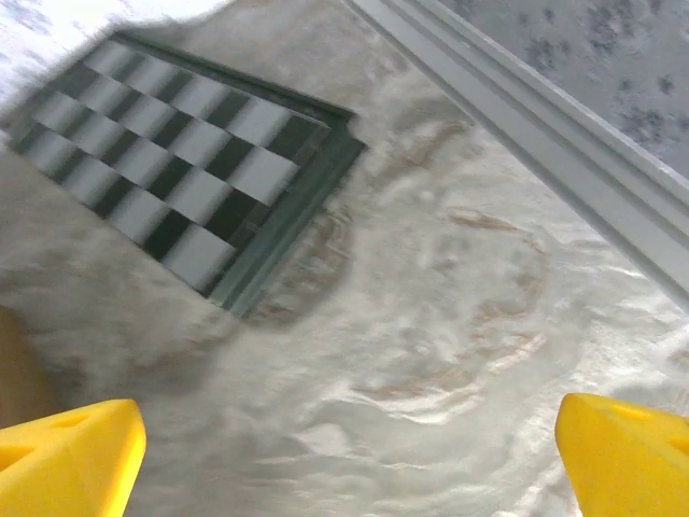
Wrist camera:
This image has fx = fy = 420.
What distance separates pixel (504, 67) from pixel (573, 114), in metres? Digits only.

0.083

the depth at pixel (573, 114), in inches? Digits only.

13.9

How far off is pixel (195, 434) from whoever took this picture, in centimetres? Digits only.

29.6

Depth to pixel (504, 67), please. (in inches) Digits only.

15.5

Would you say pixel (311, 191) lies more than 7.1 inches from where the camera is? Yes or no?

yes

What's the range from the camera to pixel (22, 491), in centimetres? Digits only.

6.1

